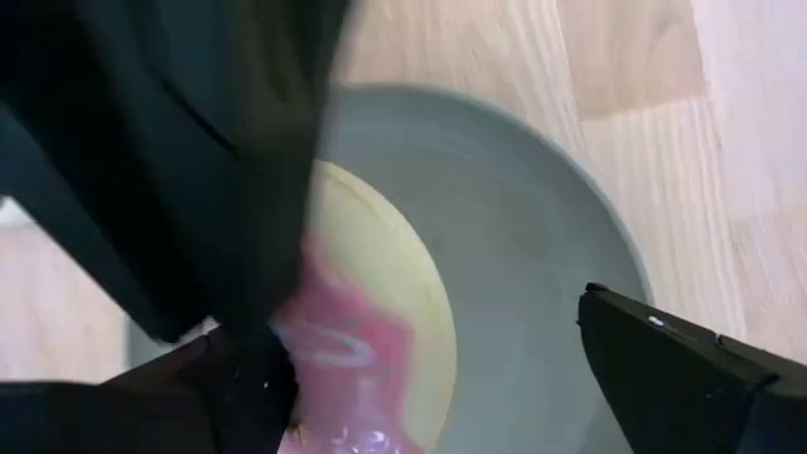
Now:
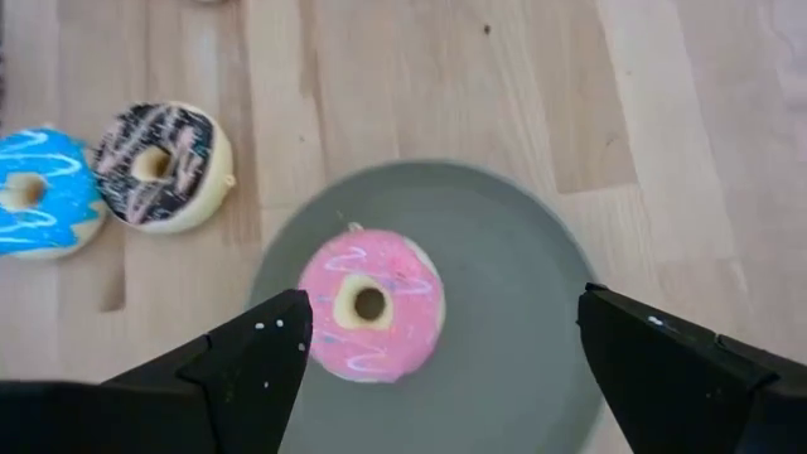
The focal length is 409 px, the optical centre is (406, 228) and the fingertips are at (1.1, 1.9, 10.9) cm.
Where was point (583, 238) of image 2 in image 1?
[615, 183]
